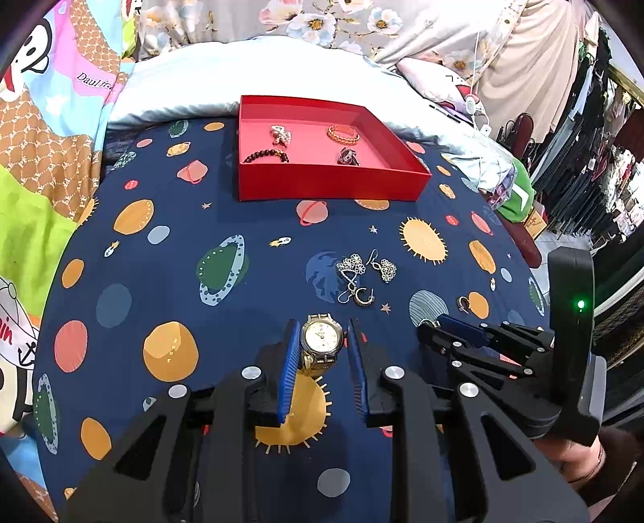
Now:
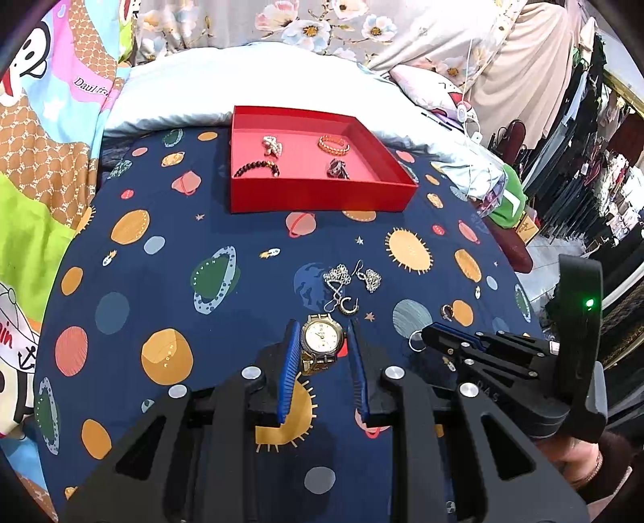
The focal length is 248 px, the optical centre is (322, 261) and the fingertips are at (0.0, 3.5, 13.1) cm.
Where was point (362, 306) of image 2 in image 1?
[378, 297]
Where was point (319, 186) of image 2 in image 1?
[330, 173]
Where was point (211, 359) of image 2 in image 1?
[217, 354]
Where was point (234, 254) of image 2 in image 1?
[242, 242]
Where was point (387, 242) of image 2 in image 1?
[401, 231]
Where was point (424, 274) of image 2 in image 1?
[439, 264]
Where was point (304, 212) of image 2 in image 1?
[315, 200]
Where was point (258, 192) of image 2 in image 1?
[267, 179]
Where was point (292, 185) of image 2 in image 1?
[302, 172]
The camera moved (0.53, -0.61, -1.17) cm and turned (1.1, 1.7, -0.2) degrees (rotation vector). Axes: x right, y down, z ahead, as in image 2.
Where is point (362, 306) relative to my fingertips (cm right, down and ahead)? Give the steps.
Same point in image 1: (378, 297)
Lens distortion: small
With the camera's turn undone = (378, 297) rotated by (-1.1, -1.7, 0.2) degrees = (370, 302)
Disparity in x = 370 − 362 = 8 px, too small to triangulate
Estimated depth ≈ 23.6 cm
Right of the camera ≈ 3.9 cm
Down from the camera ≈ 4.4 cm
From the fingertips = (right, down, depth) − fingertips = (3.9, 4.4, 23.6) − (0.0, 3.5, 13.1) = (3.9, 0.9, 10.5) cm
If I closed now, would that point be between the fingertips? no
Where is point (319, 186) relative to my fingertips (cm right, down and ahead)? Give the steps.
Same point in image 1: (330, 173)
Lens distortion: small
With the camera's turn undone = (330, 173) rotated by (-1.1, -1.7, 0.2) degrees = (323, 178)
Disparity in y = 178 − 186 = -8 px, too small to triangulate
Estimated depth ≈ 26.7 cm
Right of the camera ≈ -0.3 cm
Down from the camera ≈ -8.4 cm
From the fingertips = (right, down, depth) − fingertips = (-0.3, -8.4, 26.7) − (0.0, 3.5, 13.1) = (-0.3, -11.9, 13.6) cm
If I closed now, would that point be between the fingertips? no
